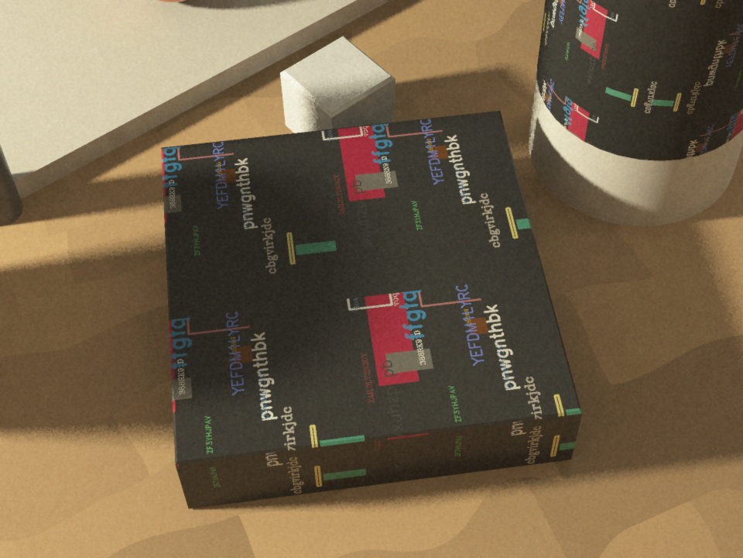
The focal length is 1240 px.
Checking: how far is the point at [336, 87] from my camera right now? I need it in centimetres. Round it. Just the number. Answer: 51
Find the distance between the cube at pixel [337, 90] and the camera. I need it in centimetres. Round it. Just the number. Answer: 51
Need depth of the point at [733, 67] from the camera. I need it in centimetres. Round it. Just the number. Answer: 44
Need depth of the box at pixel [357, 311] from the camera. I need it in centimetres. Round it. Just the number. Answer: 44
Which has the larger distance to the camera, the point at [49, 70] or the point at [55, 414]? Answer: point at [49, 70]
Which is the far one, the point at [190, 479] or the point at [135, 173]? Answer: point at [135, 173]
